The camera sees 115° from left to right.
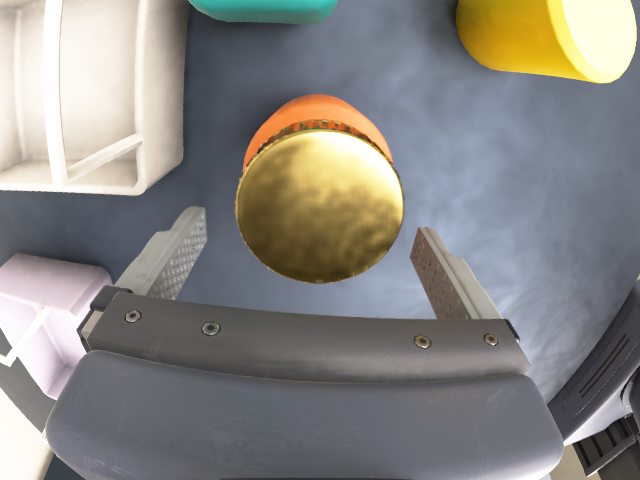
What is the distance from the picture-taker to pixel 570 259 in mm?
211

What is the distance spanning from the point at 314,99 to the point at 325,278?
68 mm

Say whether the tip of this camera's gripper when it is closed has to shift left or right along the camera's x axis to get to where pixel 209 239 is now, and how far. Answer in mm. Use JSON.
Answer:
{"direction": "left", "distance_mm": 66}

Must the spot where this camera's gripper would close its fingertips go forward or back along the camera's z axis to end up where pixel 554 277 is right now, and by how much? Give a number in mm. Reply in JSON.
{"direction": "forward", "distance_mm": 56}

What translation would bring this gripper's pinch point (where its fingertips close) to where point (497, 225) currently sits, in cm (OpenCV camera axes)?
(12.6, -0.6, 3.0)

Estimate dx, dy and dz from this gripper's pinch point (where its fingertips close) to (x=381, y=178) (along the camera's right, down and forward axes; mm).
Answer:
(21, -13, -80)

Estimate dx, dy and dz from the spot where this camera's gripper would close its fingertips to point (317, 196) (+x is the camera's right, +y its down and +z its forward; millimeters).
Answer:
(4, -8, -77)

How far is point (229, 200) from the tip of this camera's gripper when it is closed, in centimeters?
5.6

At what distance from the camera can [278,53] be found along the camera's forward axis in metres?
0.142

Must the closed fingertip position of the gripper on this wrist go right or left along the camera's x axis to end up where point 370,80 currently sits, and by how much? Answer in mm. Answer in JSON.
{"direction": "right", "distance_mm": 31}

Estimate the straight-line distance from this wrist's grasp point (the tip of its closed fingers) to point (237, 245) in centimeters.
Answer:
5.9

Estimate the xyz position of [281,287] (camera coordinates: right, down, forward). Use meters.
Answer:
(-0.026, 0.032, 0.214)

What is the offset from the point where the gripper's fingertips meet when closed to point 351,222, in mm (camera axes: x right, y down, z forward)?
(14, -1, -73)

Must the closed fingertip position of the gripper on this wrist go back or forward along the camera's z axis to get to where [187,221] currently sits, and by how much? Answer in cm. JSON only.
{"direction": "back", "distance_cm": 2.5}

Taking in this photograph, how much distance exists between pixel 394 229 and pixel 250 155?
0.186 feet

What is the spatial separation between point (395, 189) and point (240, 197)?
0.142 feet

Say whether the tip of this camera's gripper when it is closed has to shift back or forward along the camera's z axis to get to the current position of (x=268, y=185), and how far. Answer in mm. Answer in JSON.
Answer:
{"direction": "back", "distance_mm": 79}

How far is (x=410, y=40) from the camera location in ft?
0.456

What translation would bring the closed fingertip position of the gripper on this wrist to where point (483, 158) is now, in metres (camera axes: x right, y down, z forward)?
(0.104, -0.046, 0.007)

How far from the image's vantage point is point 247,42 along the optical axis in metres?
0.139
